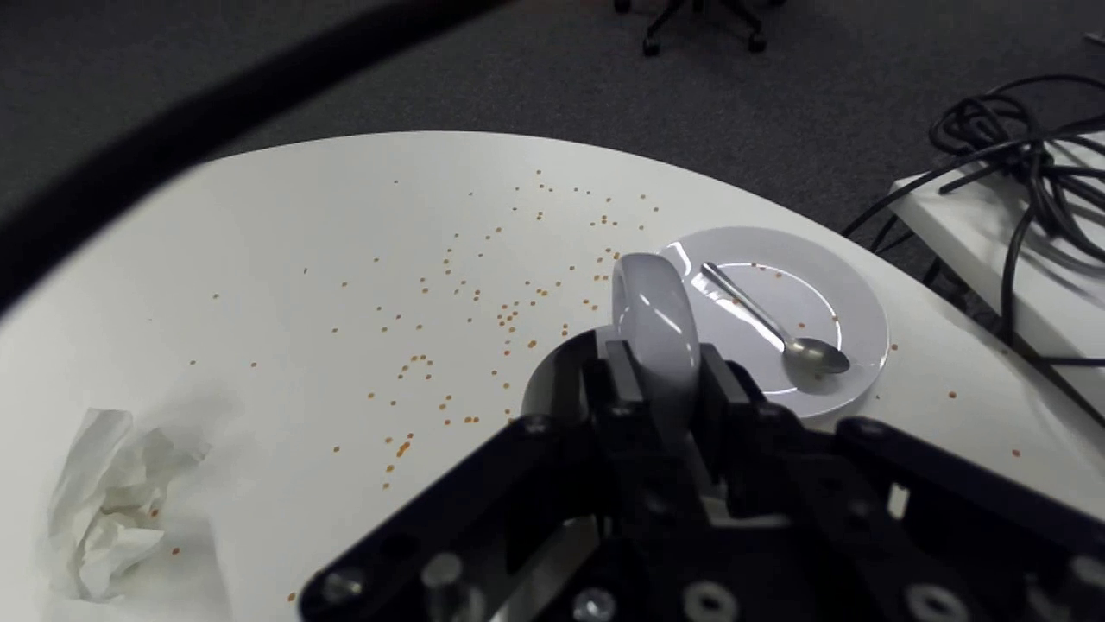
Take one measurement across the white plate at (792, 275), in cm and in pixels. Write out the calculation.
Actual span ~ 18.4 cm
Opposite edges: (695, 233), (870, 385)
Span in the image = sqrt((870 - 695)**2 + (385 - 233)**2) = 232 px
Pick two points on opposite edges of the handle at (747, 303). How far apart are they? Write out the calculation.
Actual span ~ 9.5 cm
Opposite edges: (703, 263), (789, 340)
Span in the image = sqrt((789 - 703)**2 + (340 - 263)**2) = 115 px
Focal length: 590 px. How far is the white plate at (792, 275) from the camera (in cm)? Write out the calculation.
Depth = focal length * actual span / span in the image = 590 * 18.4 / 232 = 46.8 cm
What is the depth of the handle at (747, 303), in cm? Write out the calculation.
Depth = focal length * actual span / span in the image = 590 * 9.5 / 115 = 48.7 cm
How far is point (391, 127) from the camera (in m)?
2.04
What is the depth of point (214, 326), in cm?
51.1
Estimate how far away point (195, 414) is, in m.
0.46
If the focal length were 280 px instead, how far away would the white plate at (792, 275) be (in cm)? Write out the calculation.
Depth = focal length * actual span / span in the image = 280 * 18.4 / 232 = 22.2 cm
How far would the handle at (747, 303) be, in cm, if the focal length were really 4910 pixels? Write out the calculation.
Depth = focal length * actual span / span in the image = 4910 * 9.5 / 115 = 405.6 cm
